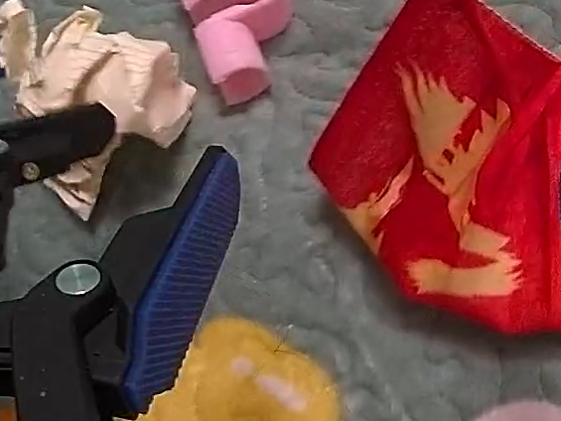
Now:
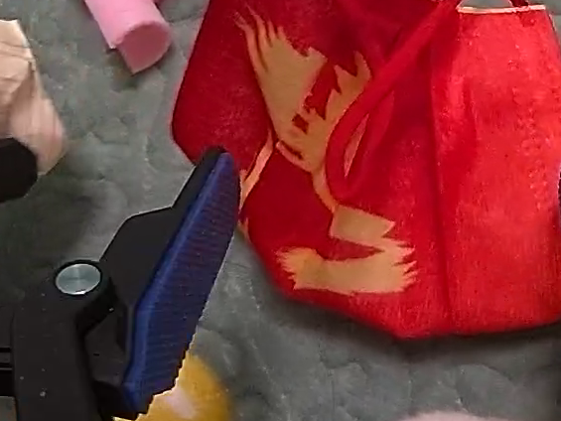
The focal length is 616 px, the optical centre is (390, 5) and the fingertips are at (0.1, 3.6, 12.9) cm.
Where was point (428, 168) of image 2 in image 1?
[539, 195]
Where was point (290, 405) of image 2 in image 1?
[394, 396]
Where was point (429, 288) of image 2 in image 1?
[533, 293]
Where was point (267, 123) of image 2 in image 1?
[412, 153]
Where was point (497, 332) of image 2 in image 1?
out of view
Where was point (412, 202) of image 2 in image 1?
[523, 222]
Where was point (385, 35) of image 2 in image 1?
[522, 88]
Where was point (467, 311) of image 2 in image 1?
out of view
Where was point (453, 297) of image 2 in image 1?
[552, 300]
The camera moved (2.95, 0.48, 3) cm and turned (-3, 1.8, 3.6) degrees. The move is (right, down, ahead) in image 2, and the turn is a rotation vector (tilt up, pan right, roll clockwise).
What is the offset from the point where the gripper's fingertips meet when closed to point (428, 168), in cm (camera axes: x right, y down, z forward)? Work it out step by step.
In image 1: (539, 195)
Lens distortion: too large to triangulate
Depth ≈ 12.8 cm
Right of the camera = (x - centre x) * depth / focal length = (428 - 390) * 12.8 / 616 = 0.8 cm
Down from the camera = (y - centre y) * depth / focal length = (168 - 5) * 12.8 / 616 = 3.4 cm
From the fingertips = (right, down, depth) - fingertips = (0.8, 3.4, 12.8) - (0.1, 3.6, 12.9) = (0.7, -0.2, -0.1) cm
Between the fingers? yes
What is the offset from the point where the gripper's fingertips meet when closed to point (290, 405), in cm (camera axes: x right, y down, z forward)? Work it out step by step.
In image 1: (394, 396)
Lens distortion: too large to triangulate
Depth ≈ 13.4 cm
Right of the camera ≈ -2.6 cm
Down from the camera ≈ 10.4 cm
From the fingertips = (right, down, depth) - fingertips = (-2.6, 10.4, 13.4) - (0.1, 3.6, 12.9) = (-2.7, 6.8, 0.5) cm
Between the fingers? no
